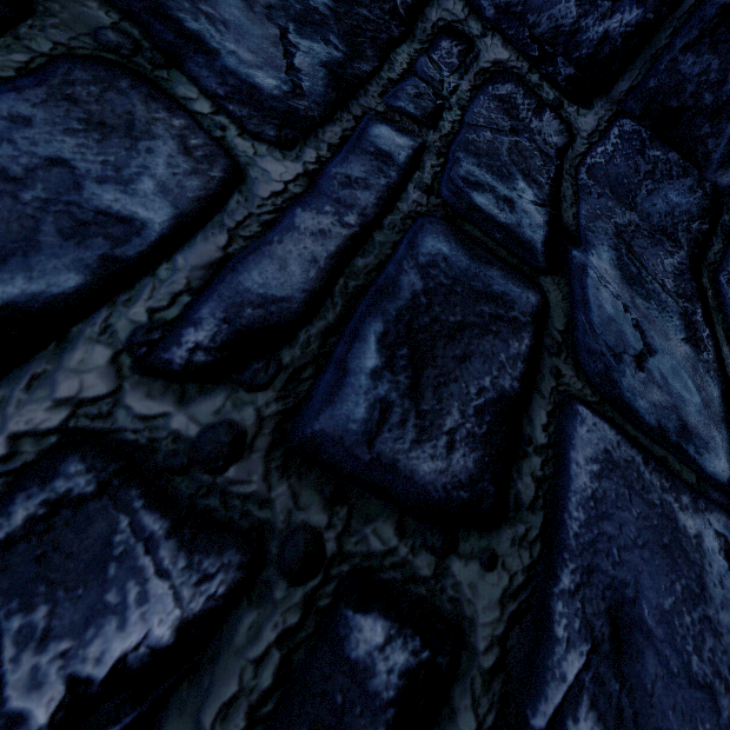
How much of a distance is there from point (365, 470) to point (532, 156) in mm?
1131

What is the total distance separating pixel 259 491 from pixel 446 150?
94cm

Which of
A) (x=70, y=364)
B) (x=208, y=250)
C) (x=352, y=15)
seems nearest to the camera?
(x=70, y=364)

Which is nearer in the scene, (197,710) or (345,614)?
(197,710)

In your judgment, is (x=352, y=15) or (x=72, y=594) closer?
(x=72, y=594)

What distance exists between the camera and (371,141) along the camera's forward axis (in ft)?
2.82

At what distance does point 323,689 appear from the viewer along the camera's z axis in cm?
41

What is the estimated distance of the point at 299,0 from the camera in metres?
0.99

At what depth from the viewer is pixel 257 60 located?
0.82 m

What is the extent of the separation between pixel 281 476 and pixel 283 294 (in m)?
0.28

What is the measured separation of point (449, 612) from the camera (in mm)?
494

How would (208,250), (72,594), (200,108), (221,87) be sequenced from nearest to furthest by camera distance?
(72,594)
(208,250)
(200,108)
(221,87)

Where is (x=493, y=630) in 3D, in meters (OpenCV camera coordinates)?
(0.18, 0.36, 0.51)

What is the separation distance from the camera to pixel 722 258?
1375mm

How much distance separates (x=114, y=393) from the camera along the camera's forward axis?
1.46ft

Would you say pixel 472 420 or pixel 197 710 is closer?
pixel 197 710

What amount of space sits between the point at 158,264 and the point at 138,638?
45cm

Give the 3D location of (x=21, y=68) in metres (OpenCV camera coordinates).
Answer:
(-0.52, -0.45, 0.58)

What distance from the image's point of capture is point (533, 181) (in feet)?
3.59

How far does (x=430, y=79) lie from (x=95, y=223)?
1.02m

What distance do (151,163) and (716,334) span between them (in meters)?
1.54

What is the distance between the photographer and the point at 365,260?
27.5 inches

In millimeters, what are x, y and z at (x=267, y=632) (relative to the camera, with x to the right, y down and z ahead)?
(-107, 294, 408)
